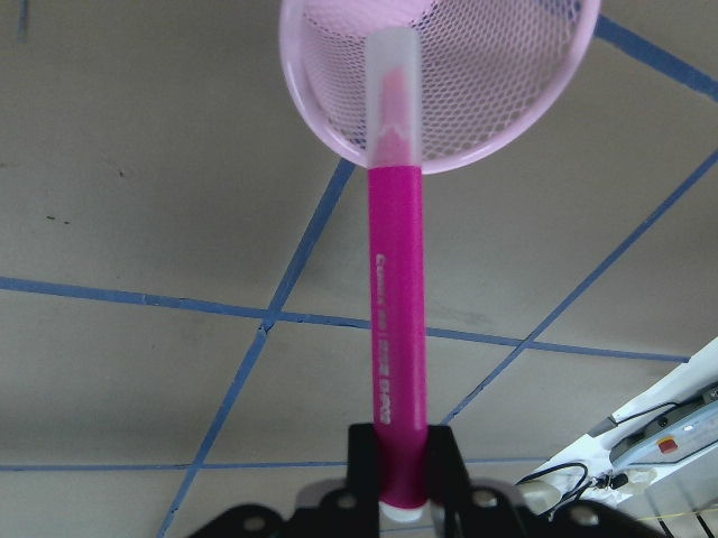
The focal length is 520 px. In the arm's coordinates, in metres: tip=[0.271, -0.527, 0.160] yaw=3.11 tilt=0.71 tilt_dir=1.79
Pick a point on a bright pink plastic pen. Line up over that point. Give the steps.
Bright pink plastic pen: pixel (395, 337)
Spot straight below the gripper: (312, 154)
Gap right in the picture ≈ 0.002 m
Gap up in the picture ≈ 0.043 m (measured parallel to the ground, though from here the point appears below the landing spot)
Picture right, in the arm's axes = (cos(yaw), sin(yaw)) = (cos(3.11), sin(3.11)) = (-1.000, 0.032)
Picture up, in the arm's axes = (-sin(yaw), cos(yaw)) = (-0.032, -1.000)
Move = gap right × picture right + gap up × picture up = 0.002 × (-1.000, 0.032) + 0.043 × (-0.032, -1.000) = (-0.003, -0.043) m
Goal = tip + move = (0.271, -0.527) + (-0.003, -0.043) = (0.268, -0.570) m
Length of the move = √((-0.003)² + (-0.043)²) = 0.043 m
Lined up before moving (within 0.02 m)? 0.043 ≥ 0.02, so no
